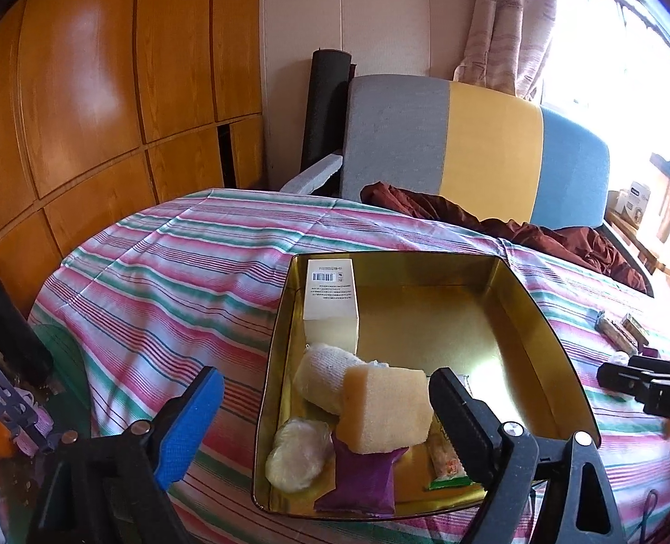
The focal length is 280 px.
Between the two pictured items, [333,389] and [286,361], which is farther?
[286,361]

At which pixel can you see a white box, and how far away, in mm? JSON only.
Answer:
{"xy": [331, 301], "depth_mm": 261}

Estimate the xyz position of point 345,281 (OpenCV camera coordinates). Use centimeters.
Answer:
(1.0, 1.0, 28.7)

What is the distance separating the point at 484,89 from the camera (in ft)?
2.486

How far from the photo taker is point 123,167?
0.601m

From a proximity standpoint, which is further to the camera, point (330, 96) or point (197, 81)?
point (330, 96)

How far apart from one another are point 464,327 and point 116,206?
880 mm

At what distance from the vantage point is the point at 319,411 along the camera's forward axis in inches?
8.60

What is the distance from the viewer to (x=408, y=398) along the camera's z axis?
165 mm

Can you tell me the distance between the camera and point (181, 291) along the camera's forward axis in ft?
1.151

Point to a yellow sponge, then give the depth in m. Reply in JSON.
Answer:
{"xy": [386, 406], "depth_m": 0.150}

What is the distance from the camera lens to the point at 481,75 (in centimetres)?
81.8

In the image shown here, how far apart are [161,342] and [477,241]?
518mm

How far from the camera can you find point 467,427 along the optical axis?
0.232 feet

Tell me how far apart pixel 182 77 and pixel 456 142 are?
0.989 meters

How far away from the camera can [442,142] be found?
2.872 feet

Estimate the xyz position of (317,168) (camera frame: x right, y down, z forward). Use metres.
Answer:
(-0.054, -0.339, 0.871)

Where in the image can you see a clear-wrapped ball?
(297, 454)

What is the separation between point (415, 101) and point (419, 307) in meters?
0.875

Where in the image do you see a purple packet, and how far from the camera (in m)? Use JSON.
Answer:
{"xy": [364, 478], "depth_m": 0.144}

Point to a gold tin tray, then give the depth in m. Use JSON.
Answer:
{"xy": [555, 359], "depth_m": 0.209}

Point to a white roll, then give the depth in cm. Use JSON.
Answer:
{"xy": [322, 374], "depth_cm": 20.3}

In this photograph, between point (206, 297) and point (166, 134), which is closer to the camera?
point (206, 297)
